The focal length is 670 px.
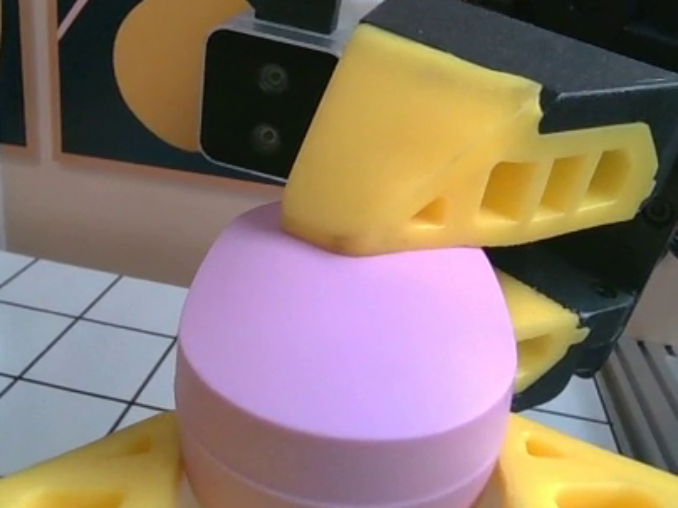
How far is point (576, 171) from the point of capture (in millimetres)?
105

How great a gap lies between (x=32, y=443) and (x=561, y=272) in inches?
17.99

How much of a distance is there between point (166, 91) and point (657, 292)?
566mm

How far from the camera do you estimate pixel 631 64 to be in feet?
0.351

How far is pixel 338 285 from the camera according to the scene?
0.267 ft

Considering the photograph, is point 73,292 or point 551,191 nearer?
point 551,191

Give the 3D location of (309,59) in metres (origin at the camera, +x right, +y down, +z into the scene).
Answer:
(-0.008, -0.052, 0.173)

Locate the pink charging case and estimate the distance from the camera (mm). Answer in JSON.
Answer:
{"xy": [338, 389], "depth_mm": 66}

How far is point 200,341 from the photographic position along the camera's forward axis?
0.072 m

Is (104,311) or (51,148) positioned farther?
(51,148)

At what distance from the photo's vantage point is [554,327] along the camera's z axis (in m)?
0.130

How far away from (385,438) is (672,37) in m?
0.111

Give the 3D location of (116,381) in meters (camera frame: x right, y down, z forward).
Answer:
(-0.188, 0.107, 0.563)

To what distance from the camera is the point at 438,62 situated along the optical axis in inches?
3.75

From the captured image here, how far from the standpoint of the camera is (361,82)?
0.098 metres

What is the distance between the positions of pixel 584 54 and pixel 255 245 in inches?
2.46

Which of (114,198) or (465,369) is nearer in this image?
(465,369)

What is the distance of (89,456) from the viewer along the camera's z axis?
7.3 cm
